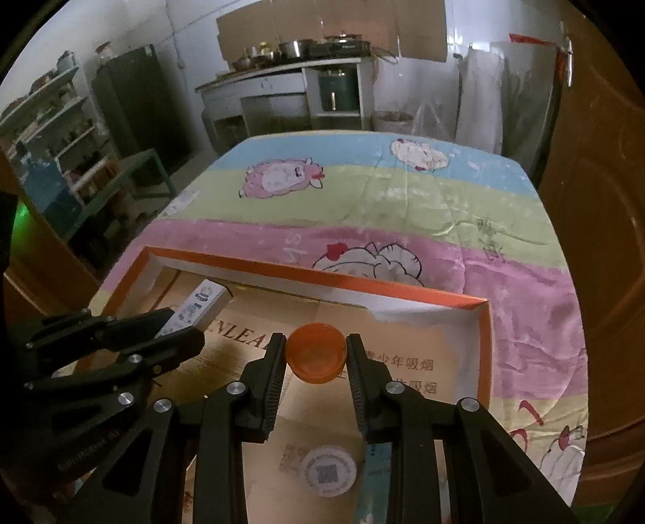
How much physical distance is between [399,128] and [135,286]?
62.38 inches

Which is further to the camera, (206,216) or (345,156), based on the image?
(345,156)

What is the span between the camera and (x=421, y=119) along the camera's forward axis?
33.89 inches

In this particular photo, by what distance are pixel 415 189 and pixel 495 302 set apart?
0.504 ft

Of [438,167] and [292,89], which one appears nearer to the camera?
[438,167]

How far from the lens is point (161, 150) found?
1958 mm

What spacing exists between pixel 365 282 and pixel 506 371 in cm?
12.0

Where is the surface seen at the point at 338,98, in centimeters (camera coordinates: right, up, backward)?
(12.1, 108.1, -123.2)

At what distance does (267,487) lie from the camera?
0.337 feet

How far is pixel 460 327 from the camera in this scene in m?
0.138

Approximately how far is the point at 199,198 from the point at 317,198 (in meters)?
0.178

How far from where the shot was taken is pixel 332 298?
0.562 ft

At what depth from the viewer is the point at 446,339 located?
142 mm

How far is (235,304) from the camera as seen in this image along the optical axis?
186mm

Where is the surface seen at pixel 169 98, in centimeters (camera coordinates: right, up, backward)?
(-153.2, 183.9, -173.4)

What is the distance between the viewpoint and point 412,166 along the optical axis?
0.287 meters

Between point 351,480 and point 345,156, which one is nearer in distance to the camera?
point 351,480

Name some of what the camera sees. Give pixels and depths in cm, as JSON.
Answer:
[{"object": "orange cap", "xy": [317, 355], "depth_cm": 11.6}]
